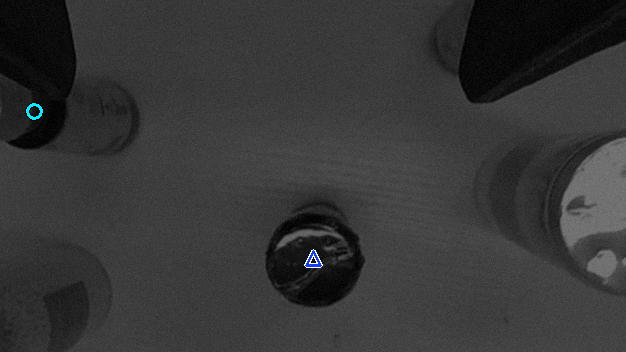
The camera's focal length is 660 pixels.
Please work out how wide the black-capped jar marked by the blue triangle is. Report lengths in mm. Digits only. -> 40
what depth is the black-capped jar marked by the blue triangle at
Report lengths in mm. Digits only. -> 280
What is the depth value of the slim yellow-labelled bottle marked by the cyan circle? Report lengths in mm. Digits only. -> 275
